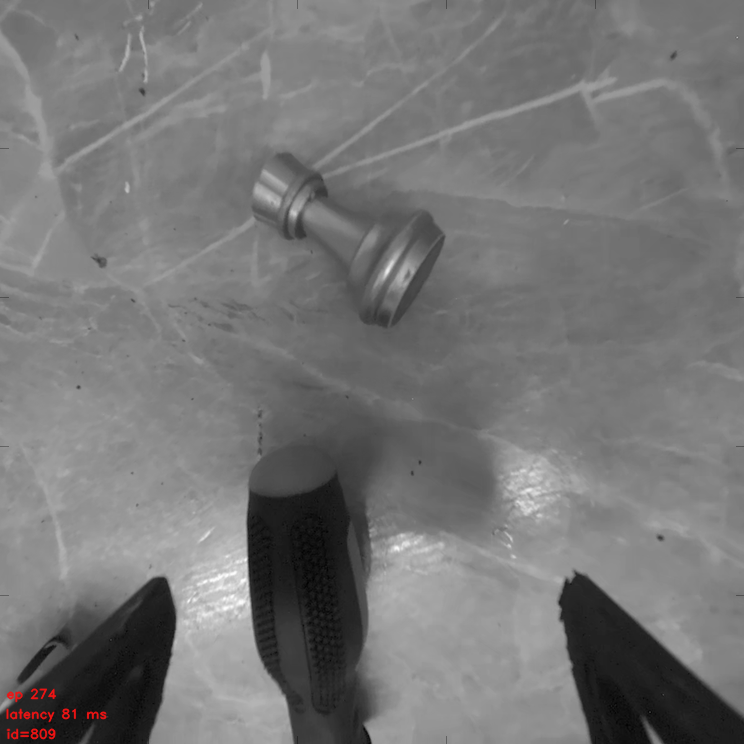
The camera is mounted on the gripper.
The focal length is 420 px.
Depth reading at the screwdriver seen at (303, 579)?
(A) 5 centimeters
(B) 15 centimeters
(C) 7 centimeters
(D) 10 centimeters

(D)

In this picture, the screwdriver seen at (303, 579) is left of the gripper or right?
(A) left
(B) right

(A)

